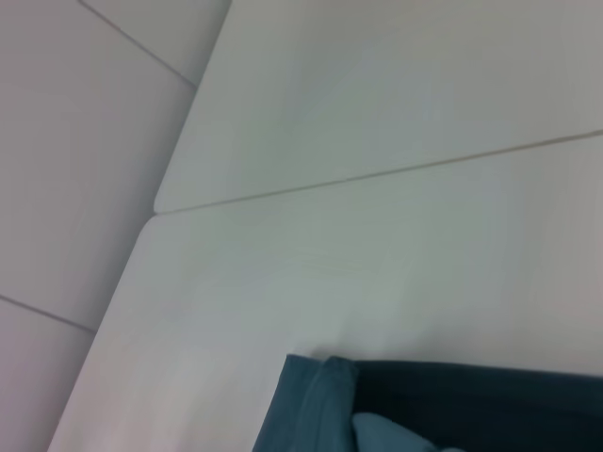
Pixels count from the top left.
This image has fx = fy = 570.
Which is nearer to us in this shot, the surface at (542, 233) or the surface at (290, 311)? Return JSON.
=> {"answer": "surface at (542, 233)"}
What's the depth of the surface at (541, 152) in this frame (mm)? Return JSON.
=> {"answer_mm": 375}
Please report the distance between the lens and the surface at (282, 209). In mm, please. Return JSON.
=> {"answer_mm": 556}
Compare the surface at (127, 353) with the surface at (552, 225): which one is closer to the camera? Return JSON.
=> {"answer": "surface at (552, 225)"}
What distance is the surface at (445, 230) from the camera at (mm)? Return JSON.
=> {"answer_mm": 402}
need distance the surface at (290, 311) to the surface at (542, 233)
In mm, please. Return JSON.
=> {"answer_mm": 215}
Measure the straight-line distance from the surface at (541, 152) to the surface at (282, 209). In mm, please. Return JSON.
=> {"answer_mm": 255}
